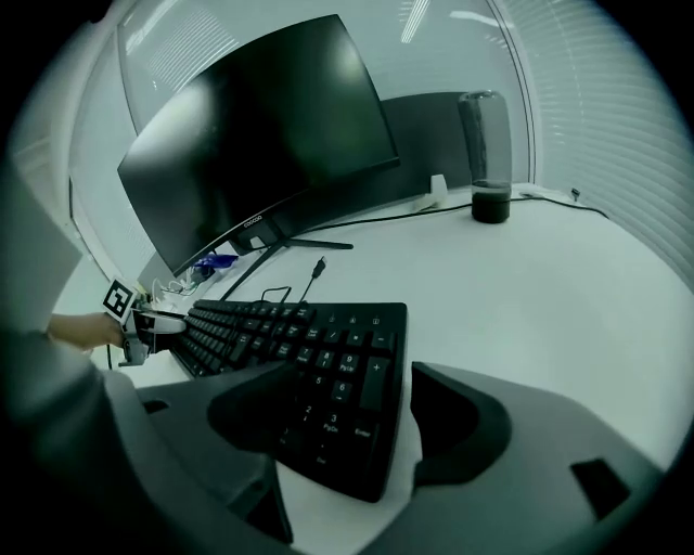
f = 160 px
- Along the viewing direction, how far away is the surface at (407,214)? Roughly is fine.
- Somewhere near 33 centimeters.
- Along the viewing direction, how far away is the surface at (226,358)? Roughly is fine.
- Somewhere near 12 centimeters.
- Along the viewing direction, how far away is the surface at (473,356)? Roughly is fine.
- Somewhere near 10 centimeters.
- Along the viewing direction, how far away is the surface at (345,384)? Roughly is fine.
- Somewhere near 9 centimeters.
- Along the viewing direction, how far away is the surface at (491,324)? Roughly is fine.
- Somewhere near 11 centimeters.
